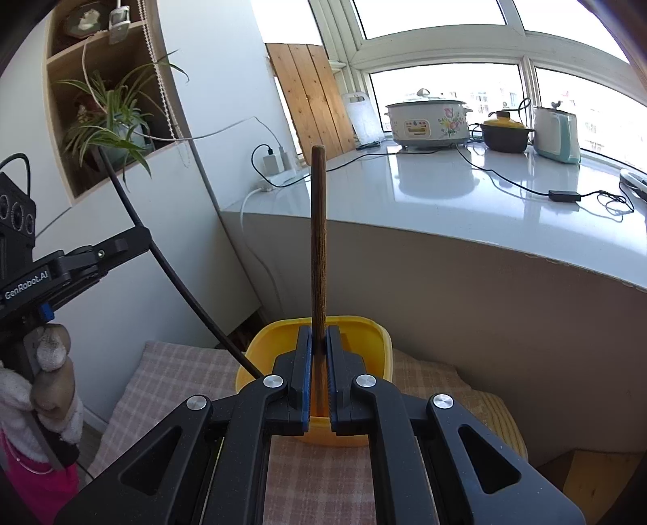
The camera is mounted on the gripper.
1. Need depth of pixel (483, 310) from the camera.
Approximately 247 millimetres.
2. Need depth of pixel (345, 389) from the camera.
Approximately 75 millimetres.
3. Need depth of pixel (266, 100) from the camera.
Approximately 562 millimetres.
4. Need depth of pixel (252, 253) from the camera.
Approximately 563 millimetres.
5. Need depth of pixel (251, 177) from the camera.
Approximately 600 millimetres.
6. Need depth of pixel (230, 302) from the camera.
Approximately 652 millimetres.
